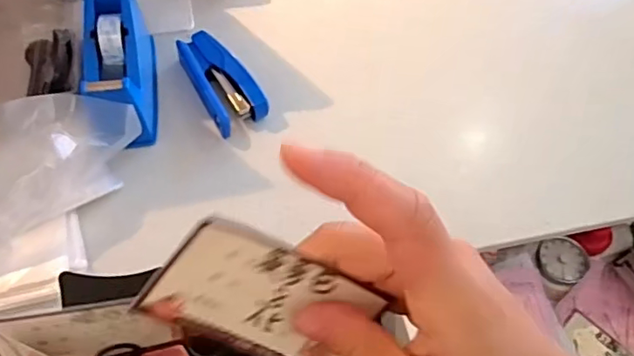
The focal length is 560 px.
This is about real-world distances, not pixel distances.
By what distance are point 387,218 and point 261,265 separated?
54 mm

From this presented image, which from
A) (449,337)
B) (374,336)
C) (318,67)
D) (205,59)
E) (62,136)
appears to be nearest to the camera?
(449,337)

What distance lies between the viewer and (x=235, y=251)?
0.626ft

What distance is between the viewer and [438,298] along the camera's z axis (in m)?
0.179

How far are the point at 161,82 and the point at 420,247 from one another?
473 mm

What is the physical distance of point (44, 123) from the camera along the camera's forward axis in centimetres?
45.8

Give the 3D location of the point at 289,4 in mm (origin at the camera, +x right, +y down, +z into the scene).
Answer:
(-32, -204, 663)

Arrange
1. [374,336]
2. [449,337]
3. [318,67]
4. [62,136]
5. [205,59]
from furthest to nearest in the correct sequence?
[318,67] > [205,59] > [62,136] > [374,336] > [449,337]

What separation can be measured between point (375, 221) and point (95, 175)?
40.7 centimetres

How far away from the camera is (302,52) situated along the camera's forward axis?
0.655 m

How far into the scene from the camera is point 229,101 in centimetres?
56.1

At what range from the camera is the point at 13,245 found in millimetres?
472

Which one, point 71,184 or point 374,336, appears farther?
point 71,184

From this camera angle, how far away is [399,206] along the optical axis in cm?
16.8

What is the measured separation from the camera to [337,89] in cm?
65.8

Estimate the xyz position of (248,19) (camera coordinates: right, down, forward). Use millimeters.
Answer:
(-79, -183, 647)

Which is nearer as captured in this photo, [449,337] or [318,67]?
[449,337]

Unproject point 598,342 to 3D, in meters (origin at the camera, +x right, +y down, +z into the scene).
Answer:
(0.302, 0.177, 0.607)

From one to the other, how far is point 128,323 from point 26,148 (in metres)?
0.308

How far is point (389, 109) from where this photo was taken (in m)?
0.667

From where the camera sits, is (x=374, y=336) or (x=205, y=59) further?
(x=205, y=59)

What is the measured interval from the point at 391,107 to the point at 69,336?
50.9cm

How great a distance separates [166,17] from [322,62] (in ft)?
0.598
